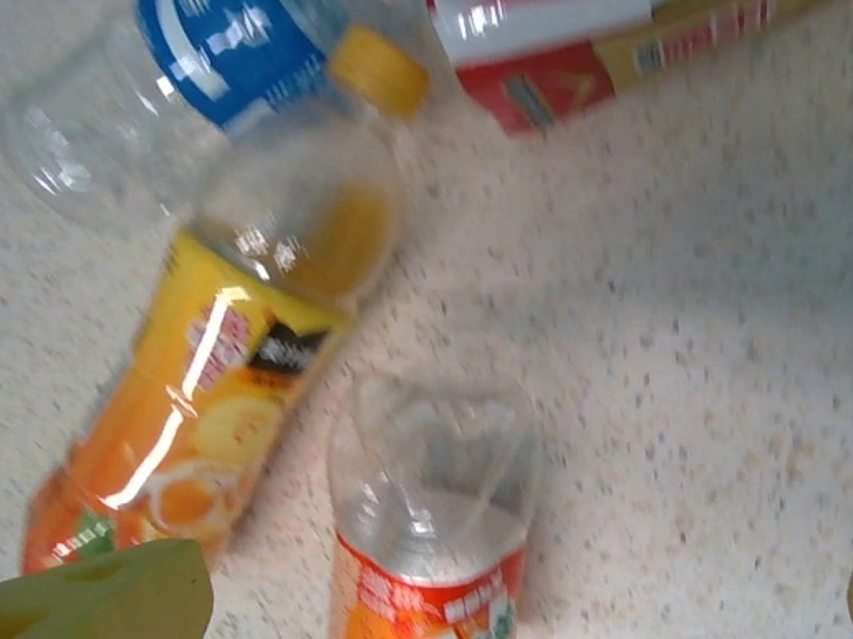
**I want to add a text label beside the orange-label bottle @ (186,424) on its side facing the gripper. Should it go to the left or right of the orange-label bottle @ (186,424)?
A: left B: right**
B

**If the hand sits mid-frame, which side of it, right or left, has more room to spare because of the orange-label bottle @ (186,424)?
A: right B: left**
A

